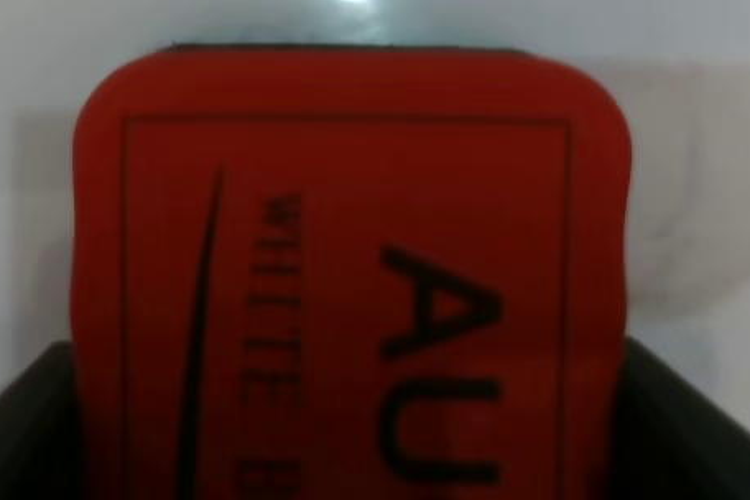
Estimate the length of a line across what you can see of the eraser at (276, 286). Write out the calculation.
Physical span ≈ 5.0 cm
Endpoints: (73, 286), (624, 286)
Apparent span = 624 - 73 = 551 px
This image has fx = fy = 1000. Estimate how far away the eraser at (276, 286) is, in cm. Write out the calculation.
Distance = focal length · physical span / apparent span = 1000 · 5.0 / 551 = 9.1 cm
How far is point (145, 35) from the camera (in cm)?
11.6
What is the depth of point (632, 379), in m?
0.09
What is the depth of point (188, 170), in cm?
8.9
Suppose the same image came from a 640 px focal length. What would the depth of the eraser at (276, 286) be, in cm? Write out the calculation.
Distance = focal length · physical span / apparent span = 640 · 5.0 / 551 = 5.8 cm
